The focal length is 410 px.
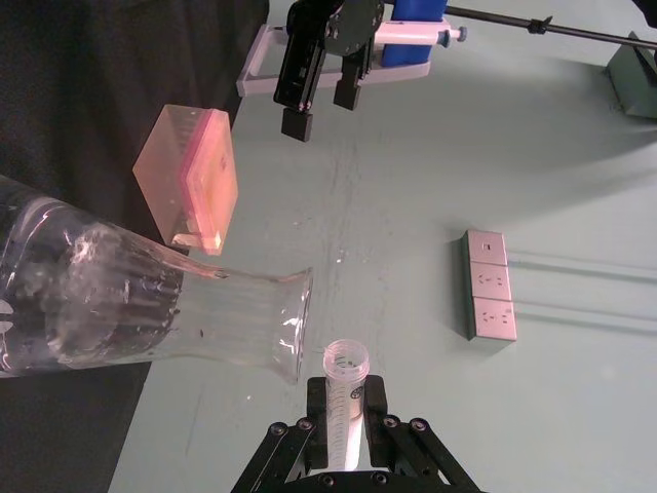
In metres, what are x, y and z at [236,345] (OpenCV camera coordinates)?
(-0.031, 0.034, 0.139)

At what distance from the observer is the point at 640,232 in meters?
0.985

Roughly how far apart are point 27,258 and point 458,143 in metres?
1.091

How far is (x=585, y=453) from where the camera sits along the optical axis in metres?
0.723

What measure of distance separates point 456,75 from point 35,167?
4.078 ft

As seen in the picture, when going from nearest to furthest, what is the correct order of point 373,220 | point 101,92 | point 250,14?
point 101,92 → point 250,14 → point 373,220

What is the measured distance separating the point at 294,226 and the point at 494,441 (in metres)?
0.574

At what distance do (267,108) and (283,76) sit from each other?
0.874 m

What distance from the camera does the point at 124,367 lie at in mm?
351

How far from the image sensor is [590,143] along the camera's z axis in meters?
1.133

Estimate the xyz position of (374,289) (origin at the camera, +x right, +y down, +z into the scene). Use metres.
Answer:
(0.099, 0.088, 0.850)

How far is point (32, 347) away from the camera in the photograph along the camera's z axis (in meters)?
0.133

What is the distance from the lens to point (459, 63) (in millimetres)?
1251

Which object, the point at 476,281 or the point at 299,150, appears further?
the point at 299,150

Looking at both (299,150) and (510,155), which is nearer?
(299,150)

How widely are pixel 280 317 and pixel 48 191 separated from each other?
178 millimetres

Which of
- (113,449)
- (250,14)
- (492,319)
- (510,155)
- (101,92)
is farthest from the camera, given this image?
(510,155)

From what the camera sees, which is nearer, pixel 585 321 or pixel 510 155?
pixel 585 321

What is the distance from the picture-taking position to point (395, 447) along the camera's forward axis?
0.413 feet

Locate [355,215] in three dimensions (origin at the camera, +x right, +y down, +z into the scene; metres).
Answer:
(0.066, -0.074, 0.933)

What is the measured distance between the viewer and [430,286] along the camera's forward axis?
34.17 inches

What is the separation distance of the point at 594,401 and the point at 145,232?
855 millimetres

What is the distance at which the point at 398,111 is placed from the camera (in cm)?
111.6
